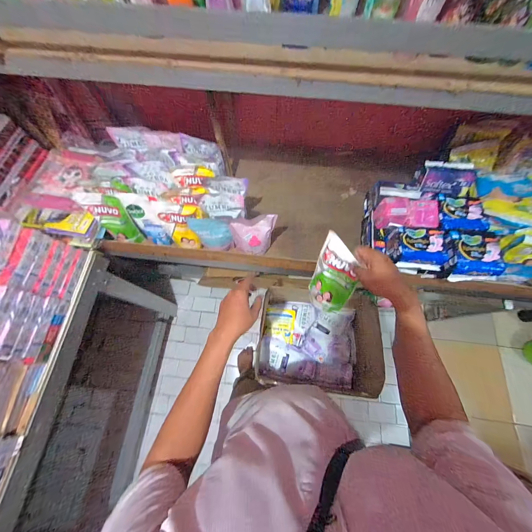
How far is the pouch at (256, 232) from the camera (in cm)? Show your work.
Edges: (229, 225), (275, 225)
True size ≈ 13.3 cm
Size in the image = 275 − 229 = 46 px
Focal length ≈ 230 px
Distance = focal length × true size ÷ size in the image = 230 × 13.3 ÷ 46 = 66.5 cm
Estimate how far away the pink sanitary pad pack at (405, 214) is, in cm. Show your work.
Edges: (372, 212), (439, 212)
True size ≈ 19.2 cm
Size in the image = 439 − 372 = 67 px
Distance = focal length × true size ÷ size in the image = 230 × 19.2 ÷ 67 = 65.9 cm
